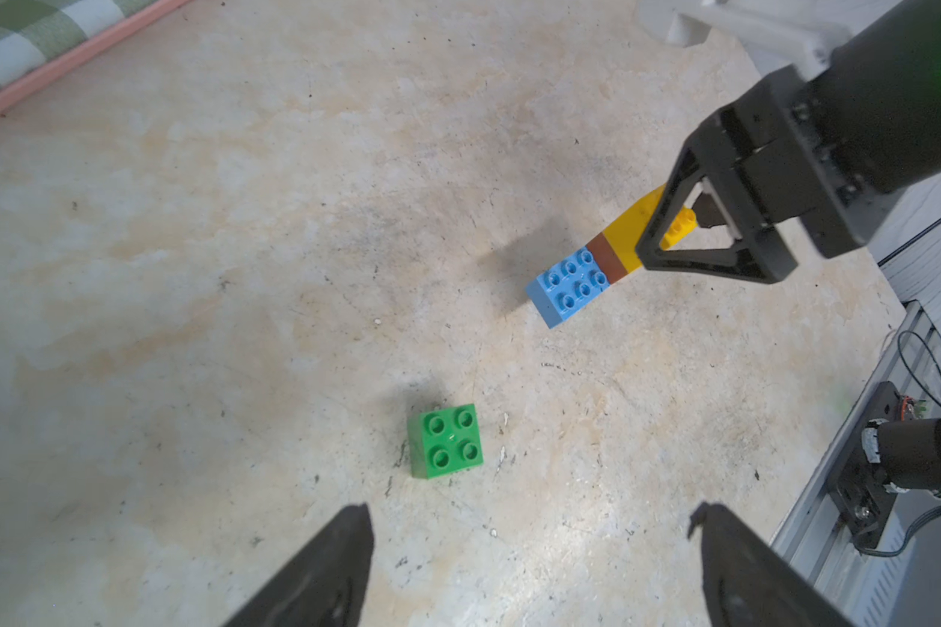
Q1. If the pink tray located at (86, 50) were pushed to the left in the image, would it end up nearer the photo's centre?
A1. no

Q2. Hooking the pink tray located at (86, 50) and towing it leftward across the picture would take it which way, toward the centre or away from the centre?
A2. away from the centre

